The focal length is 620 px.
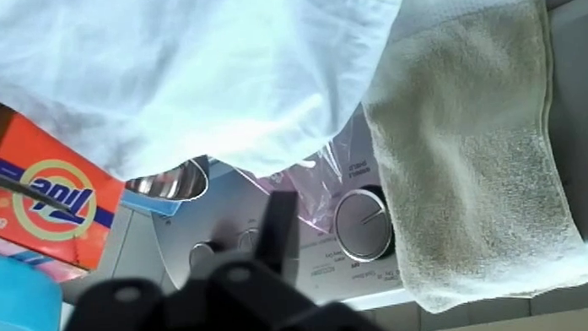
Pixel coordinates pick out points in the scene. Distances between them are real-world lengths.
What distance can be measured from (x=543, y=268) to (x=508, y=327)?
27.8 cm

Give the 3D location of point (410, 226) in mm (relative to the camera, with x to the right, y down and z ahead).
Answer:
(101, 53, 528)

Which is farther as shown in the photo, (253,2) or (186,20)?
(253,2)

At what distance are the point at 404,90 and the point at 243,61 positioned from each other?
0.544 feet

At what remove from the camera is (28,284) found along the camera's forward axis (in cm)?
46.0

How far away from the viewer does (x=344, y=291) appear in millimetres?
605

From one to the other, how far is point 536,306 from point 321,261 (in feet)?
0.975

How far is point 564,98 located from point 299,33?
209 mm

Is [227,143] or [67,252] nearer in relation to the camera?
[67,252]

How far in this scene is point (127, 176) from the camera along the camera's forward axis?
1.585 ft

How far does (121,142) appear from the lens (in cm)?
43.7

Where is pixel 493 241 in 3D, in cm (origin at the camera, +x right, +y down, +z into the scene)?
(15.8, 6.0, 47.8)

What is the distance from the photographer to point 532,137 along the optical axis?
0.439 meters

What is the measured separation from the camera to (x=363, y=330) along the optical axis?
92 millimetres

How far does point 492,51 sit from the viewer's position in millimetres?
478

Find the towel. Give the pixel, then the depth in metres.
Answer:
[476,128], 0.479 metres

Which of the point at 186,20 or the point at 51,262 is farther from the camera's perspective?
the point at 51,262

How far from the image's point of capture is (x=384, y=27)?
0.462 m
